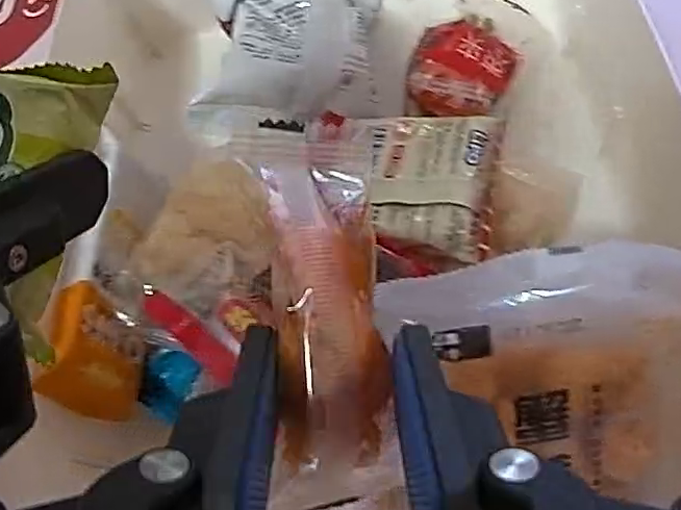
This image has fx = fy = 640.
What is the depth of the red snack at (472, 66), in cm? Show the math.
Actual size ≈ 4.9 cm
Edge pixels: (409, 66), (516, 66)
Apparent size = 516 - 409 = 107 px
Depth = focal length * actual size / apparent size = 640 * 4.9 / 107 = 29.3 cm
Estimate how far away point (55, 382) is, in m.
0.210
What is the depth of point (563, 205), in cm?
25.9
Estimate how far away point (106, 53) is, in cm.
30.2
